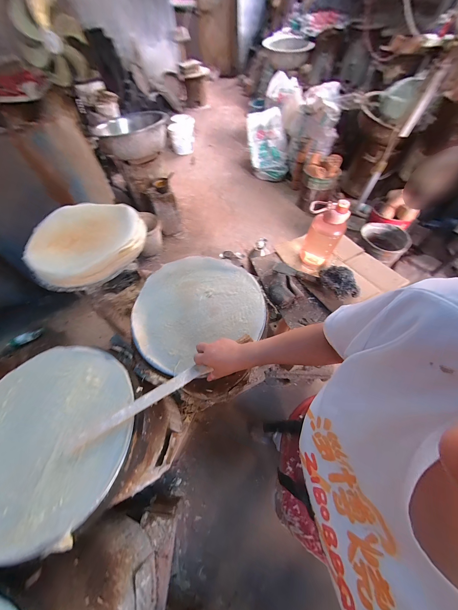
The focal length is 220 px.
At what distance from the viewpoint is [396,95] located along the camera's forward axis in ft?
5.49

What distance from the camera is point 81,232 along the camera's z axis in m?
0.76

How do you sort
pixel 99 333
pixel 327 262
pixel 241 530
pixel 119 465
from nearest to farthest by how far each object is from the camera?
pixel 119 465 → pixel 327 262 → pixel 241 530 → pixel 99 333

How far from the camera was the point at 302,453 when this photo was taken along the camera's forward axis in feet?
0.94

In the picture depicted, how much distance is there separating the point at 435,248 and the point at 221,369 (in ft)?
7.13

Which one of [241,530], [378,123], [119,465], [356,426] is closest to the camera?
[356,426]

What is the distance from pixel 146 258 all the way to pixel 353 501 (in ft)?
6.87

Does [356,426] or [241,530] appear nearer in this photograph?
[356,426]

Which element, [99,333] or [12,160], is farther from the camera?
[99,333]

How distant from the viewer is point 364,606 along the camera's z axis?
0.635 feet

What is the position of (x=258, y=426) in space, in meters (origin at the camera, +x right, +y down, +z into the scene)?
(0.160, 0.684, 1.211)

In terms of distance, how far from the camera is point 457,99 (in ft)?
4.56

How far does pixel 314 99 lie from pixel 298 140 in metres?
0.34

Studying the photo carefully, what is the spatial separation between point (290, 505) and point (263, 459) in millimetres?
651

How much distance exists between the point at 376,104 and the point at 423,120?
471 mm

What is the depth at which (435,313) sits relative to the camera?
0.18 m

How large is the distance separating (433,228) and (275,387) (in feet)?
6.28

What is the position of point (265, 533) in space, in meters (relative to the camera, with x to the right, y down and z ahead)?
(0.169, 1.088, 1.009)

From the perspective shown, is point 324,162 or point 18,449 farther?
point 324,162

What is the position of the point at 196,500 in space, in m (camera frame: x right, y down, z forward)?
(-0.162, 0.965, 1.040)

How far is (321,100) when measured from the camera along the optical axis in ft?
6.35

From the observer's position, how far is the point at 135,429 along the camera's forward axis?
44.8cm

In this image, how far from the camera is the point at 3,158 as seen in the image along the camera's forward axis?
41.94 inches
